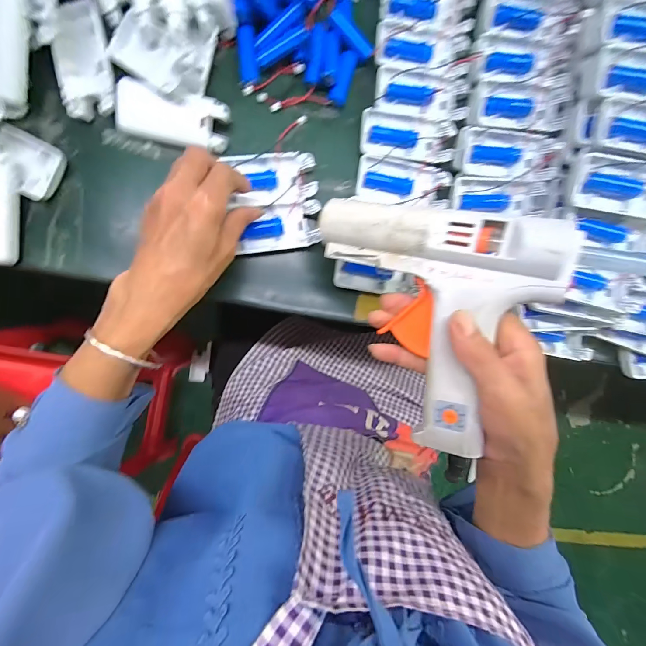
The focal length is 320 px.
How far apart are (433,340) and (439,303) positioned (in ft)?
0.087

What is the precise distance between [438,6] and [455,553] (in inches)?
19.57

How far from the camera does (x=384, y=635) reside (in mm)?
154

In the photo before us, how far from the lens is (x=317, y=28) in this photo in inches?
12.11

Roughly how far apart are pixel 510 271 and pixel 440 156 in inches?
7.82

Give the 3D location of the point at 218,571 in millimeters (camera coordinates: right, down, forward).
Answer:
(-63, 150, 196)

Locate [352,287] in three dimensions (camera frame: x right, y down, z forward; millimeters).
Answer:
(30, -37, 334)

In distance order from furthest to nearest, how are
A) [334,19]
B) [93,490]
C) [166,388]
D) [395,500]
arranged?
[166,388] → [334,19] → [395,500] → [93,490]

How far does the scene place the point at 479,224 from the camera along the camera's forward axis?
20.6cm

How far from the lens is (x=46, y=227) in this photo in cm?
29.6

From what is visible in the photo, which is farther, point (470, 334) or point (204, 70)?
point (204, 70)

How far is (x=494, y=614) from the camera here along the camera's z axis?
19.3 centimetres

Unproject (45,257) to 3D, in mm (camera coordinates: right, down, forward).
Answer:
(-254, -60, 297)

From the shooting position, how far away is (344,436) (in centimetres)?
35.4

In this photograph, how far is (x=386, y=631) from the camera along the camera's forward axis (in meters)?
0.155

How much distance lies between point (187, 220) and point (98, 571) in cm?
22.8

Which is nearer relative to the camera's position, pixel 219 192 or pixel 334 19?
pixel 219 192

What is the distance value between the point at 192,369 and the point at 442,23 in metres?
0.970

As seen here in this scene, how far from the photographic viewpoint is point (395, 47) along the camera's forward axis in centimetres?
32.5

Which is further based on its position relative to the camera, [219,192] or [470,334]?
[219,192]

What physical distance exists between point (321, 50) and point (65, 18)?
21.4cm

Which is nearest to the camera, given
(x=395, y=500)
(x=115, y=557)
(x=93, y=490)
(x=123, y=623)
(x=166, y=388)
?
(x=123, y=623)

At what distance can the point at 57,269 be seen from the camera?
11.61 inches
